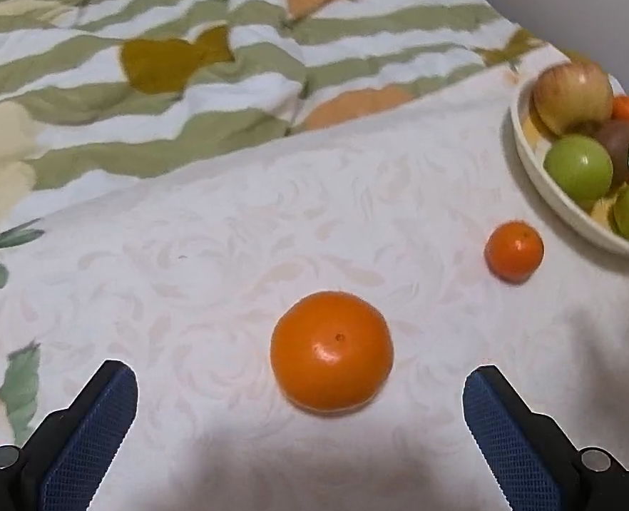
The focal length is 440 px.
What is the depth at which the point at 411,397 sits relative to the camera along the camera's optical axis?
0.739 feet

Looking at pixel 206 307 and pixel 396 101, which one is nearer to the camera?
pixel 206 307

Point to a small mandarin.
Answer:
(513, 251)

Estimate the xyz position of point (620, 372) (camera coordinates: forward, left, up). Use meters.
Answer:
(0.238, -0.207, -0.080)

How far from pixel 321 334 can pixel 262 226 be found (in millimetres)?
102

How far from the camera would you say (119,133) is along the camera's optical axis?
542 mm

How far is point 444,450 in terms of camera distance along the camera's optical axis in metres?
0.211

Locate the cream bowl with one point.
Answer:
[527,145]

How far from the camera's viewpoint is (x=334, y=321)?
0.194 meters

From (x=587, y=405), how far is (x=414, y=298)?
5.31 inches

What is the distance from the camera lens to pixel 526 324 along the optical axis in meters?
0.252

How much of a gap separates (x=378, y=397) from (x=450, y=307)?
0.234ft

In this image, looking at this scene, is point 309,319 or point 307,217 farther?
point 307,217

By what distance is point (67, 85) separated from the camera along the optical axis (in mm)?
541

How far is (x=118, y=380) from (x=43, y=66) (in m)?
0.693

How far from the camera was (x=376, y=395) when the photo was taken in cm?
22.4

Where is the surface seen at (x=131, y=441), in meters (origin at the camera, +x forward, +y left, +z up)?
(0.199, 0.094, -0.097)

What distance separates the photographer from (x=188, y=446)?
0.202 m

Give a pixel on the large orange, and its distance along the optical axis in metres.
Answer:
[330,352], 0.188 metres

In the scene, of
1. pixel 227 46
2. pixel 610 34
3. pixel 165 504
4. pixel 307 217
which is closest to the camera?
pixel 165 504
